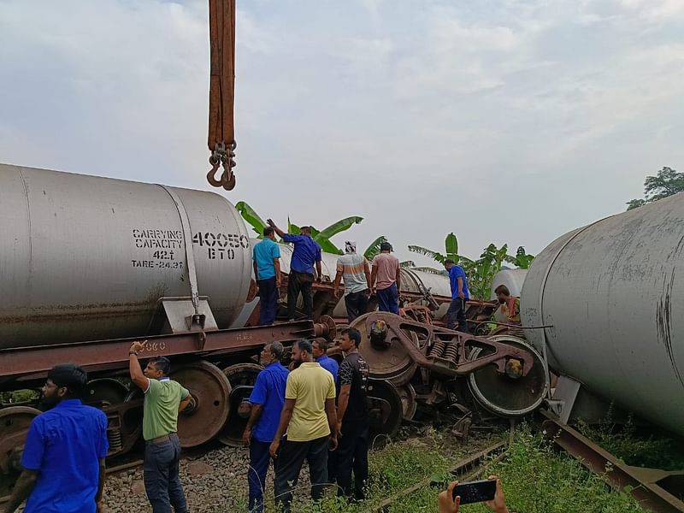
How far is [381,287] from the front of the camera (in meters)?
9.93

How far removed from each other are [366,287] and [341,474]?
4549 mm

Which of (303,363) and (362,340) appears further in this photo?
(362,340)

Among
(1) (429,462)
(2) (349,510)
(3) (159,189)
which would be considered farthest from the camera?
(3) (159,189)

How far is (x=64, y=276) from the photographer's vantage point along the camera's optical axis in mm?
6223

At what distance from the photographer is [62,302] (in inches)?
247

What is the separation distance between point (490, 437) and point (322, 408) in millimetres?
3357

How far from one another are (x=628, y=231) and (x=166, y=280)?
540 cm

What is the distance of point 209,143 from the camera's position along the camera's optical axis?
23.4 ft

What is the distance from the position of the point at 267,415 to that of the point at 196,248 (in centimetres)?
298

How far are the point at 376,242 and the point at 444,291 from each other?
117 inches

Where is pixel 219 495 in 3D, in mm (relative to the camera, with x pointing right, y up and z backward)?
(-1249, -2433, -5793)

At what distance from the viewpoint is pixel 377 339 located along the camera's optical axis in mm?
7566

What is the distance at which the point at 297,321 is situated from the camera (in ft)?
26.6

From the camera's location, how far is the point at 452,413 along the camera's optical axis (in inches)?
320

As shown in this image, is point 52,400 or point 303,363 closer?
point 52,400

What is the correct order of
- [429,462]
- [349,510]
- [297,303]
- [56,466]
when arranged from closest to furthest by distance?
[56,466] < [349,510] < [429,462] < [297,303]

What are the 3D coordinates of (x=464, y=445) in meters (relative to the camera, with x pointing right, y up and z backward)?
(1.55, -2.39, -7.20)

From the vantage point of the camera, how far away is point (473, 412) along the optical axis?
779 centimetres

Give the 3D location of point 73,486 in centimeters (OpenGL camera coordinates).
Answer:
(-160, -137, -339)

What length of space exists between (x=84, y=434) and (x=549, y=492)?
3515 mm

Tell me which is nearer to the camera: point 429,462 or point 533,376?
point 429,462

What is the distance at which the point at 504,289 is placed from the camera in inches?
546
